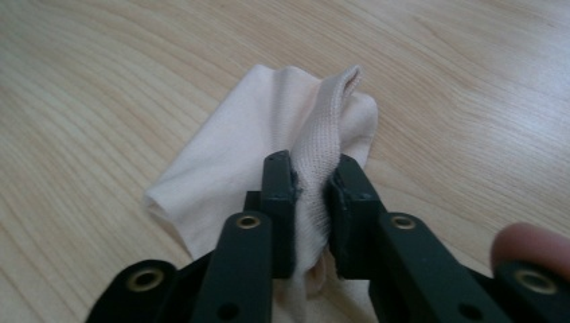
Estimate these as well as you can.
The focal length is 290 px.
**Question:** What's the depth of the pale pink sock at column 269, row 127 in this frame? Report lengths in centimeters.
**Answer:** 10.7 centimeters

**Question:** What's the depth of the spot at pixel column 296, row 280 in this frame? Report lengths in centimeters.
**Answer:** 7.9 centimeters

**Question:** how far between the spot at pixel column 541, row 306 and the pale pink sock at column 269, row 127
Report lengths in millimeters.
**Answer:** 84 millimeters

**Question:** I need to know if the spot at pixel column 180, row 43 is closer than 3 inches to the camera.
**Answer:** no

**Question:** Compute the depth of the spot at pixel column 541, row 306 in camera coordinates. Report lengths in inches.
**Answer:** 1.9 inches

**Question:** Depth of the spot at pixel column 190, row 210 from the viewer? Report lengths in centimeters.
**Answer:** 9.0 centimeters

